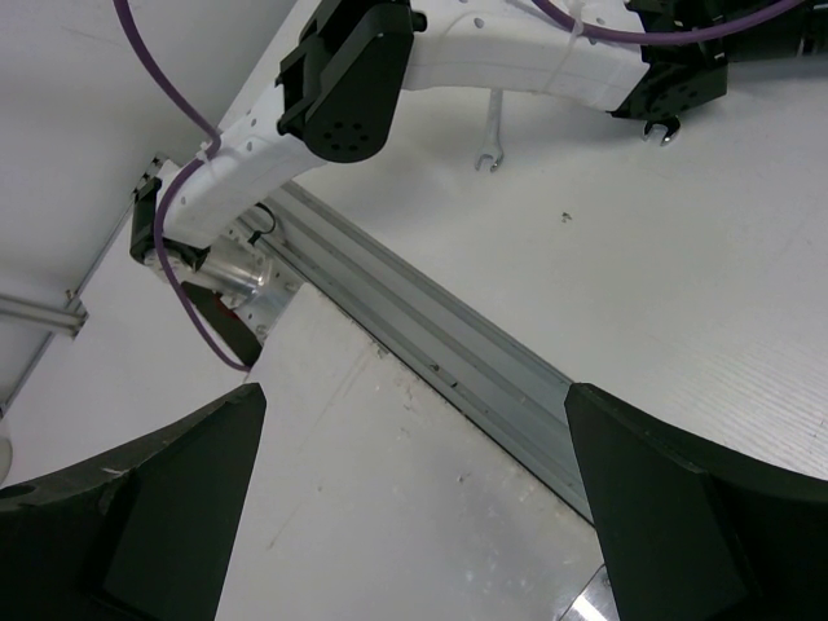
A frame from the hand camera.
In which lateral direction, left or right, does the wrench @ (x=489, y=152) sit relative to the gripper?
To bring the tool in line with the wrench @ (x=489, y=152), nudge it right.
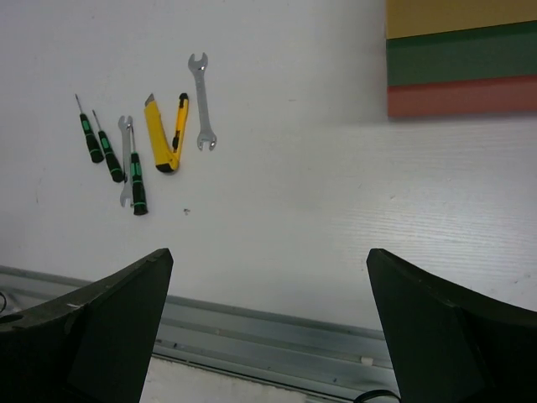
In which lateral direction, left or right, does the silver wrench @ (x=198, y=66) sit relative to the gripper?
To bring the tool in line with the silver wrench @ (x=198, y=66), nudge it left.
